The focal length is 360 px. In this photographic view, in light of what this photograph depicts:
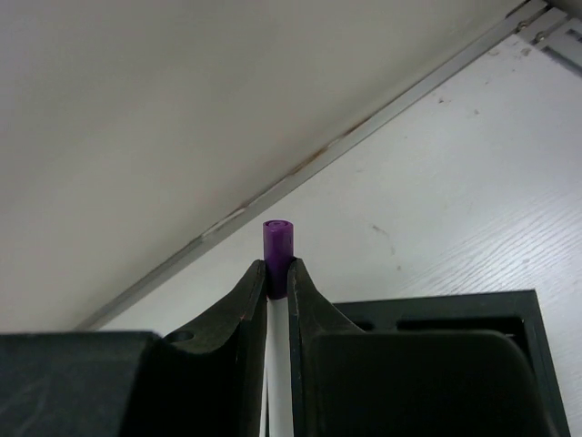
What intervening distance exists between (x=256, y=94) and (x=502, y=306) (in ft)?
1.006

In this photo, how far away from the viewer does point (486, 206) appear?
1.226ft

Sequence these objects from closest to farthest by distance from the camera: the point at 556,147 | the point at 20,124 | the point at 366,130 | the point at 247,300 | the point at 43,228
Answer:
1. the point at 247,300
2. the point at 20,124
3. the point at 556,147
4. the point at 43,228
5. the point at 366,130

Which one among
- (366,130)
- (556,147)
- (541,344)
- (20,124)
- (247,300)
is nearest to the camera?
(247,300)

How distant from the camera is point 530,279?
331 mm

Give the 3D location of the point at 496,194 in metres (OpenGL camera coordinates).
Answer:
(0.213, 0.028, -0.373)

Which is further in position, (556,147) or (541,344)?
(556,147)

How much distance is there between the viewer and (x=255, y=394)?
0.284 feet

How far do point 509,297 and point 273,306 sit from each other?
160 mm

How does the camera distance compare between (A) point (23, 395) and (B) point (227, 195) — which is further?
(B) point (227, 195)

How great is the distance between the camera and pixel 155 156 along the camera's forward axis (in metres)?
0.401

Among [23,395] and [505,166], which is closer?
[23,395]

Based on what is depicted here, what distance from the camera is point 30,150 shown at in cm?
33.5

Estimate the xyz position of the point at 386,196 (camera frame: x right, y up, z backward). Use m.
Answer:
(0.112, 0.030, -0.430)

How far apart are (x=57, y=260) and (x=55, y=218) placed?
0.271 ft

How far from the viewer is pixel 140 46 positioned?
0.306 meters

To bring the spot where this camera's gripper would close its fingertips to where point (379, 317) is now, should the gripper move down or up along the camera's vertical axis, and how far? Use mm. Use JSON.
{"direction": "down", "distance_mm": 48}

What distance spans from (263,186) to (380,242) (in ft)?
0.646

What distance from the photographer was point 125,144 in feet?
1.223

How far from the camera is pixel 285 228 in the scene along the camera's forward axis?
142mm

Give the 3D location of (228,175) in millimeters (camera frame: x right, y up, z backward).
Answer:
(-84, 60, -473)

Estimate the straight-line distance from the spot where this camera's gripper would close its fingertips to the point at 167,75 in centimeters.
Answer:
26.7

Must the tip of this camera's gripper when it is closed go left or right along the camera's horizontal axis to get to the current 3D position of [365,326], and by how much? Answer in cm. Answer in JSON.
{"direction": "right", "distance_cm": 5.7}

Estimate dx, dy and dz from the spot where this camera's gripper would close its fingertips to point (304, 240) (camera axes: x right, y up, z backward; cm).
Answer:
(2.0, -0.6, -31.2)

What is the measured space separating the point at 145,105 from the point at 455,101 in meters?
0.350

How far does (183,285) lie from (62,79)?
0.320 metres

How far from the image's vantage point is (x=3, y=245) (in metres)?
0.406
